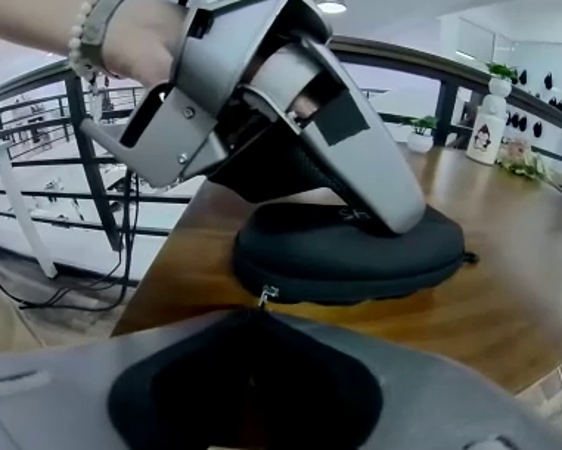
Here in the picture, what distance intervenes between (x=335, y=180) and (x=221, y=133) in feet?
0.223

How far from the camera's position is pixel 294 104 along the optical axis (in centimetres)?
10.3

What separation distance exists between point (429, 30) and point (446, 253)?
3980 millimetres

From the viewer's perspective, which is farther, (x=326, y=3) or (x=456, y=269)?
(x=326, y=3)

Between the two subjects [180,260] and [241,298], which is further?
[180,260]

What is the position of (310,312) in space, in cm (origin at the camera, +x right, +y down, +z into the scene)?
(1.9, 5.3, 13.4)

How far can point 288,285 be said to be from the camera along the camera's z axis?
0.115 meters

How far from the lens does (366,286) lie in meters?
0.115

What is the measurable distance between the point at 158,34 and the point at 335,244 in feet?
0.511

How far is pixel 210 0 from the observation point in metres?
0.066

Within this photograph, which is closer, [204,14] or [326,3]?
[204,14]

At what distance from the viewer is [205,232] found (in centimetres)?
19.2

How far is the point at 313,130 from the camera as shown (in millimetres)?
101

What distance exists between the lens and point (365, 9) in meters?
2.879

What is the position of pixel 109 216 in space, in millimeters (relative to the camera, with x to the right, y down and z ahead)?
(-769, -26, 838)

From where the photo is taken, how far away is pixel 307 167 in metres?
0.134

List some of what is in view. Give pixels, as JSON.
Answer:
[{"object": "glasses case", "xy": [348, 254]}]

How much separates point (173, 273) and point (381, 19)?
475.4cm
